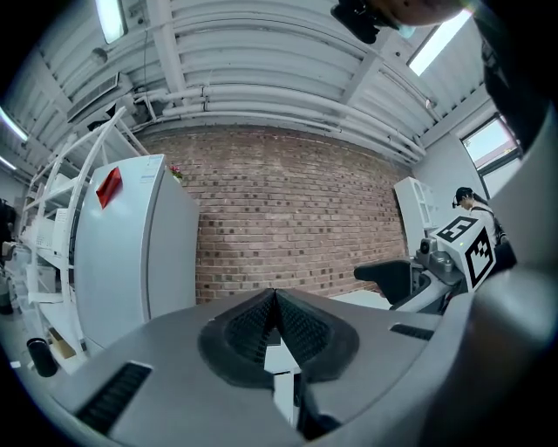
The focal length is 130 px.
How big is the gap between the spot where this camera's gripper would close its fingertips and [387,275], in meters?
0.19

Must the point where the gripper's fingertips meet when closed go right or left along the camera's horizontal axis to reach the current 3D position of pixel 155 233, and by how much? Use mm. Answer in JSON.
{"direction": "left", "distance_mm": 483}

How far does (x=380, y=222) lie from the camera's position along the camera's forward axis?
50.98 inches

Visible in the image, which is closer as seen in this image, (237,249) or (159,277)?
(159,277)

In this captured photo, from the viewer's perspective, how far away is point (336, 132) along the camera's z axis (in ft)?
4.67

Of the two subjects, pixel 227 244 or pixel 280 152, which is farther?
pixel 280 152

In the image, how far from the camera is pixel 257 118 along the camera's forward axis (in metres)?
1.19

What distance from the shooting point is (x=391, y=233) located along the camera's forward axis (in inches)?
50.94

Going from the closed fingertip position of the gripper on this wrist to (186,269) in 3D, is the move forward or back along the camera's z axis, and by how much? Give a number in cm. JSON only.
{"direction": "forward", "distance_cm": 55.6}

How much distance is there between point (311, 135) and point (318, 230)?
116.7cm

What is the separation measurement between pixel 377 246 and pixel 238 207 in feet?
4.78

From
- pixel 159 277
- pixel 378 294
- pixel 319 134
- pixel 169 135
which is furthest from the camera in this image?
pixel 319 134

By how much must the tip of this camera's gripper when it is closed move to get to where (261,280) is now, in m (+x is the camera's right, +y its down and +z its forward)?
(-0.118, 0.379, 0.821)

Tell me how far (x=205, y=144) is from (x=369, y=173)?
1.96m

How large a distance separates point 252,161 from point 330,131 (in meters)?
1.12

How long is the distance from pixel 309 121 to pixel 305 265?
147.8 centimetres

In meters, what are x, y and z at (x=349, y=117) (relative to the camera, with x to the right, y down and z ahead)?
(0.858, -1.232, 1.196)

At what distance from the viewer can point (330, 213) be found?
3.871ft

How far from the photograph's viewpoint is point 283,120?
1232mm

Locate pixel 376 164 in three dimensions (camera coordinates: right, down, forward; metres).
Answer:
(1.448, -0.836, 1.559)

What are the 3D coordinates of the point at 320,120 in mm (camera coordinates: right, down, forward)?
(504, -1153, 1249)

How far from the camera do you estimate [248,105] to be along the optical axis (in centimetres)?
102.3

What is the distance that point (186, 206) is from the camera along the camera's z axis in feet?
2.26

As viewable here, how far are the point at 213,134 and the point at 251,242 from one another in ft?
3.98

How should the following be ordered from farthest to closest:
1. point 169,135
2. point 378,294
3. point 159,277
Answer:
1. point 169,135
2. point 378,294
3. point 159,277

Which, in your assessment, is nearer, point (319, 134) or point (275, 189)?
point (275, 189)

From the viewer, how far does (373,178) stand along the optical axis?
1453mm
